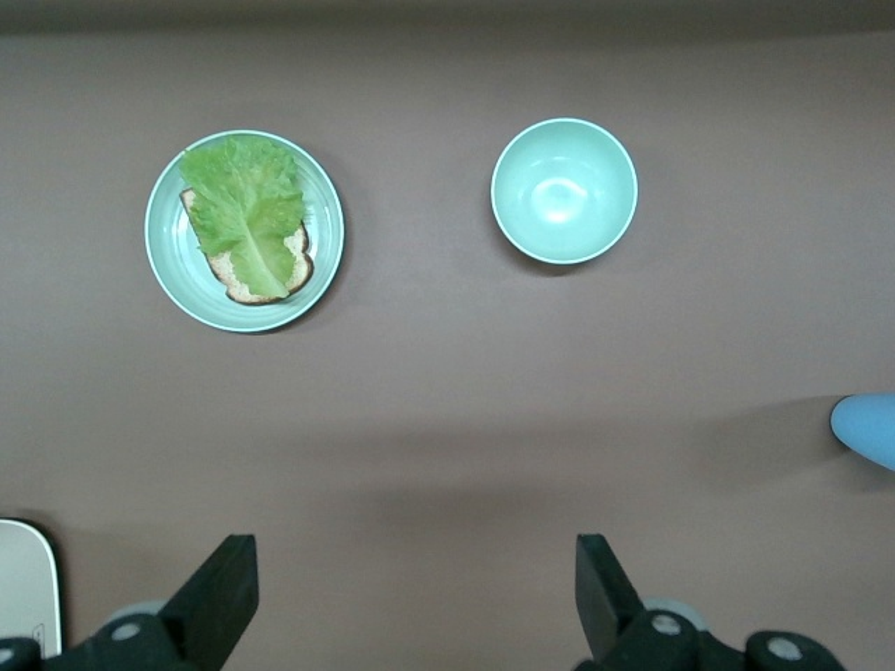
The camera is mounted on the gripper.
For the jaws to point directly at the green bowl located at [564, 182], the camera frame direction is up.
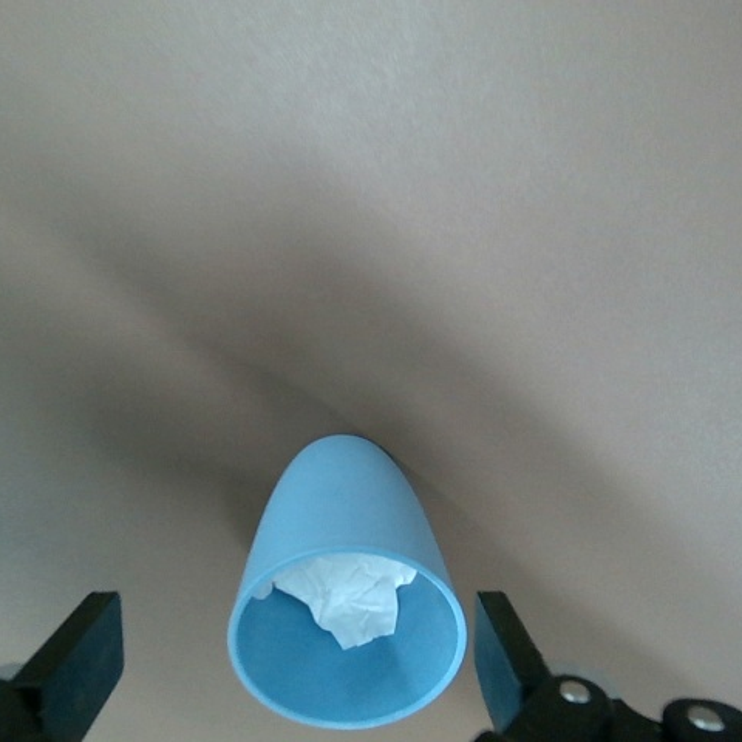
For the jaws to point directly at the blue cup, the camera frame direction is up.
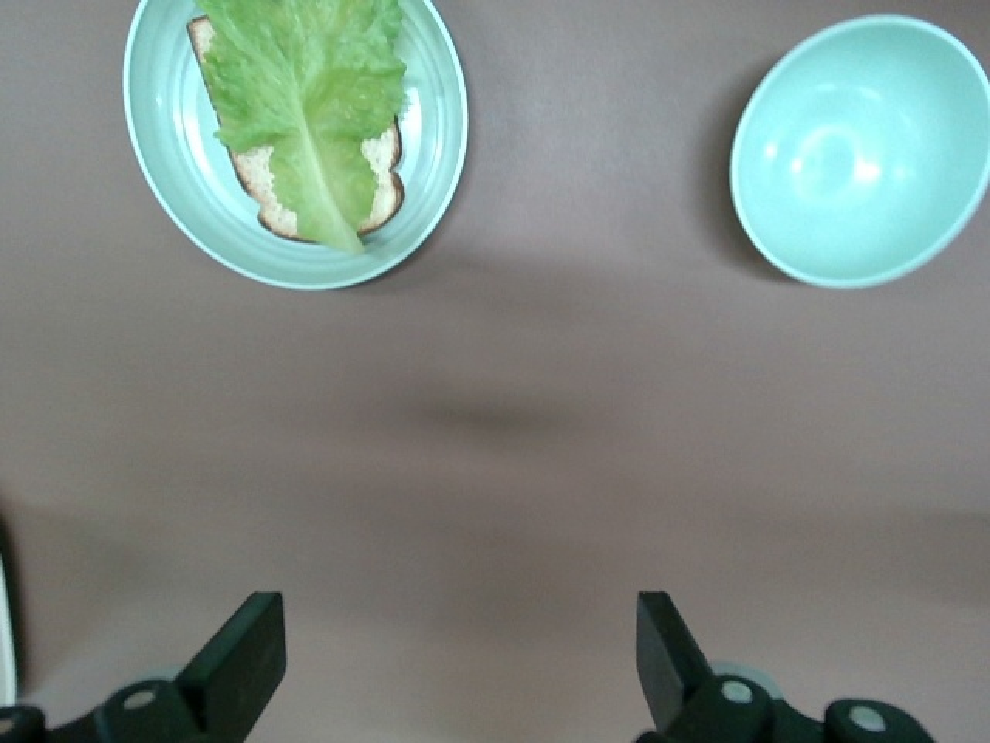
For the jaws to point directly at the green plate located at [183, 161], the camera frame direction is up.
